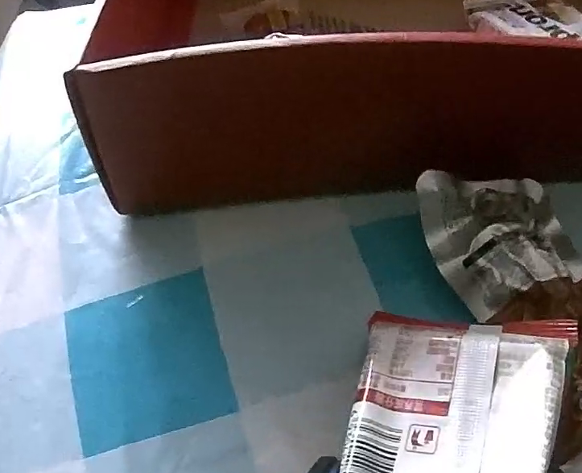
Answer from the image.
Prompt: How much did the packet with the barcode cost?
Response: Can't tell from the photo.

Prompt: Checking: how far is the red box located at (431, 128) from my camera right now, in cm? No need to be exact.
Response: 21

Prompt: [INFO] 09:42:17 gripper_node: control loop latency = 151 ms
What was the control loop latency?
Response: 151 ms

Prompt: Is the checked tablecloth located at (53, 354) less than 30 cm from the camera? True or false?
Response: true

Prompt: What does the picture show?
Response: A reddish-brown open box with packets inside sits on a blue and white checked tablecloth, with a barcoded snack-like packet and a silvery pouch in front of it.

